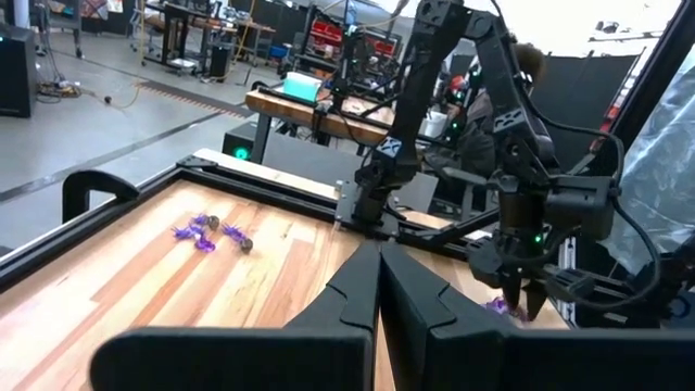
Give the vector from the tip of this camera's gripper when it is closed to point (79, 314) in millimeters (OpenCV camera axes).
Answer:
(-280, 97, 237)

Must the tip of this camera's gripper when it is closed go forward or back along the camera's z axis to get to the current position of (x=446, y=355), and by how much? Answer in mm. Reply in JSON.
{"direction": "back", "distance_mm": 57}

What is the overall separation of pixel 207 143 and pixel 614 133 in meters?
3.23

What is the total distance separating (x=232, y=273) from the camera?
469mm

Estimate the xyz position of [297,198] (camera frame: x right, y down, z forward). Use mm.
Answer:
(-107, 0, 714)

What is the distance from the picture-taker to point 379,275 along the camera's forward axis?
0.08 metres

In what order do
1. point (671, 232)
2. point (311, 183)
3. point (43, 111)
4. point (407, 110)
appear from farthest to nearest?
1. point (43, 111)
2. point (671, 232)
3. point (311, 183)
4. point (407, 110)

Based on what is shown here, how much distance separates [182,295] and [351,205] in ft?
1.23

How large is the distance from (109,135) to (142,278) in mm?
3023

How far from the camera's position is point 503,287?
0.53m

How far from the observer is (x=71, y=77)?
3.81 metres

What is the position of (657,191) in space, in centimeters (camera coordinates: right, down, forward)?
(183.8, -4.0, 207.4)

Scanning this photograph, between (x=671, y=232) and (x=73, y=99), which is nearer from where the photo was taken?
(x=671, y=232)

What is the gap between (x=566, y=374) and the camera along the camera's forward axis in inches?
1.42

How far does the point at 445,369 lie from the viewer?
0.176 feet

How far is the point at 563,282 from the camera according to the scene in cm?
44.0

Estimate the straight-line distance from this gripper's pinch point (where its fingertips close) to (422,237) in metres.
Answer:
0.59

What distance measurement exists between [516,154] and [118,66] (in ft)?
18.87

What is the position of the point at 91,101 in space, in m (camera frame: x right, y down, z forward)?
(-2.512, -0.943, 3.385)

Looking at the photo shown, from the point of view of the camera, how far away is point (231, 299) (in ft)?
1.40

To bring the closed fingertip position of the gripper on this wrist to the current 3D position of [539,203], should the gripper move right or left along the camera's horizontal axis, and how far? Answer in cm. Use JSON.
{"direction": "right", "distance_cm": 23.9}

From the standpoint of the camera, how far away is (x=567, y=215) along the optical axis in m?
0.42

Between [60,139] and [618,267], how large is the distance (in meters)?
3.99

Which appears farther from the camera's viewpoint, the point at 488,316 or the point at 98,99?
the point at 98,99

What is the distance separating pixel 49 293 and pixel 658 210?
268.7 cm

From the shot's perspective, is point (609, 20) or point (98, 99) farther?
point (609, 20)

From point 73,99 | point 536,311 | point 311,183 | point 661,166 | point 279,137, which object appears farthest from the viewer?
point 73,99
